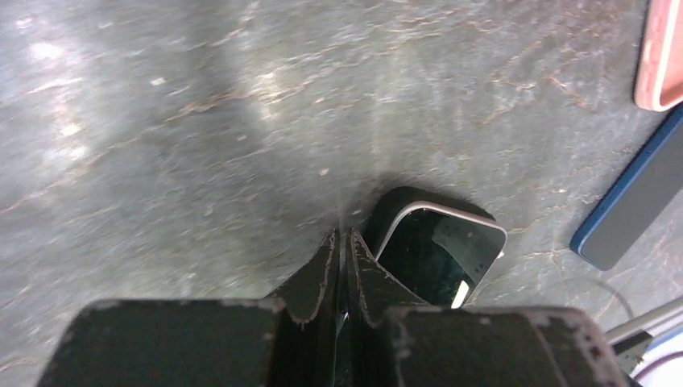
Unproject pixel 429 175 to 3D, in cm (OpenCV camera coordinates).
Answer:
(3.8, -0.9, 16.0)

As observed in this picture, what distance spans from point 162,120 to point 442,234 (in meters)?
0.125

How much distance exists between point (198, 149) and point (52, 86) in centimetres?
3.9

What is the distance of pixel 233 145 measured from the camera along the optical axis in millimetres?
116

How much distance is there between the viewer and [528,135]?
0.583 ft

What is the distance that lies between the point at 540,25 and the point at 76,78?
17.3cm

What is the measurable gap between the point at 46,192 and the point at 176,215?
3.5 cm

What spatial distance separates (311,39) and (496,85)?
0.291 ft

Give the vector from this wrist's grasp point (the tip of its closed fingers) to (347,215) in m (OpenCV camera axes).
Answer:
(0.002, -0.009, 0.001)

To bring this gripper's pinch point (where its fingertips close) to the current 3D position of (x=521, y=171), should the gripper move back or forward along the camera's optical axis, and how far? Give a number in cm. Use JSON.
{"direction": "forward", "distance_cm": 3.8}

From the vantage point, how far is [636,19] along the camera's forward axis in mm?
175

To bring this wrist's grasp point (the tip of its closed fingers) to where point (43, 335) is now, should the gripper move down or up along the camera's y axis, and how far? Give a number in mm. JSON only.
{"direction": "down", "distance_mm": 29}

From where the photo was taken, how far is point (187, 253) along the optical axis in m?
0.126

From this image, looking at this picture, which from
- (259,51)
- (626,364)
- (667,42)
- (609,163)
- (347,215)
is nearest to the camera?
(259,51)

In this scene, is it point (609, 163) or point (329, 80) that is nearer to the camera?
point (329, 80)

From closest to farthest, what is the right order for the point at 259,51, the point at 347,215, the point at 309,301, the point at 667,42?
1. the point at 309,301
2. the point at 259,51
3. the point at 347,215
4. the point at 667,42

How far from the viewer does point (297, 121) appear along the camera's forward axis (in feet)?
0.402

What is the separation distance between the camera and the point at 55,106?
0.302 feet

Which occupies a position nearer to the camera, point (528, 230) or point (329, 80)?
point (329, 80)

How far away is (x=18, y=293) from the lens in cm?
10.8

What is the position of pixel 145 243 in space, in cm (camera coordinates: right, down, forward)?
(-6.9, 1.7, 11.8)

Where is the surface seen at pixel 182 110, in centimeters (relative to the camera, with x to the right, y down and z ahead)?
(-5.0, -2.5, 10.6)

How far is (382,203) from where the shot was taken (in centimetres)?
15.3

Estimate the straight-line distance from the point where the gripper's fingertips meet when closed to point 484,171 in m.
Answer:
0.081

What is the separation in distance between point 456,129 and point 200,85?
0.106 metres

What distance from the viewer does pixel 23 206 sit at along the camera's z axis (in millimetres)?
99

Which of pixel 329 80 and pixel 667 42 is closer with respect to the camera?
pixel 329 80
